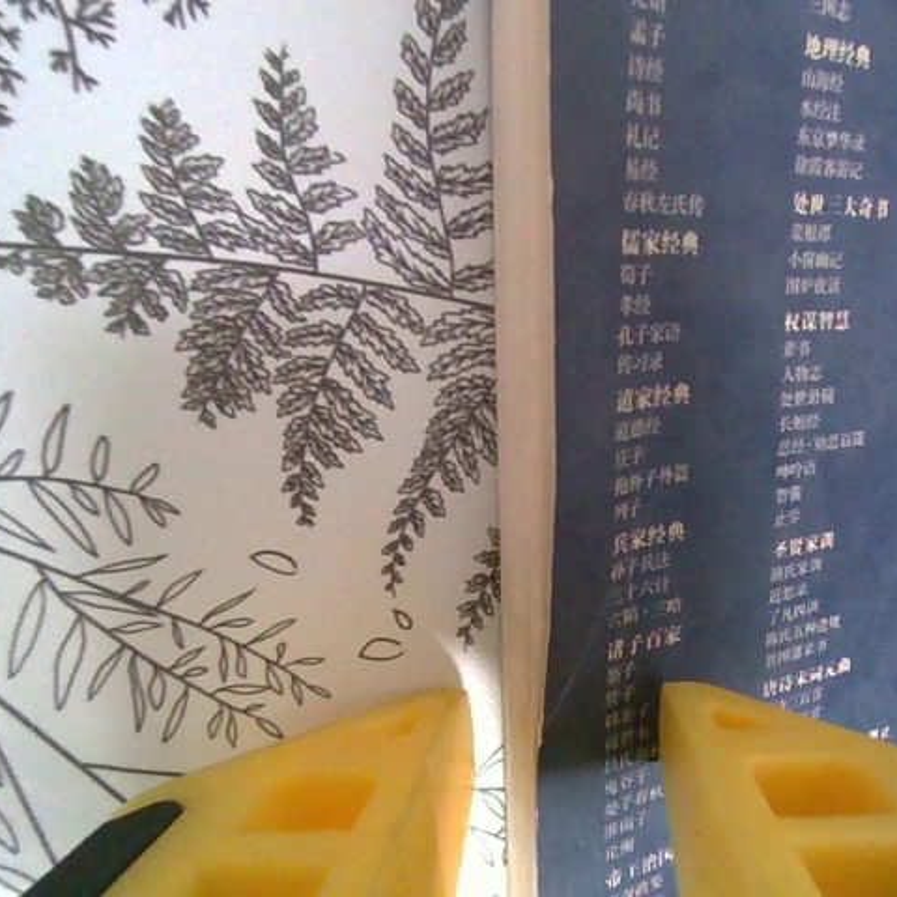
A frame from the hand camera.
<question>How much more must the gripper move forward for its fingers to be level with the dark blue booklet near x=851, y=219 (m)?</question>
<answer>0.029 meters</answer>
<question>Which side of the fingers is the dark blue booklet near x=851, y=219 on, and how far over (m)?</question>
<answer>right by 0.037 meters</answer>
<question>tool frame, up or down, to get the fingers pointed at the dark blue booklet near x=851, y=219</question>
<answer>up</answer>
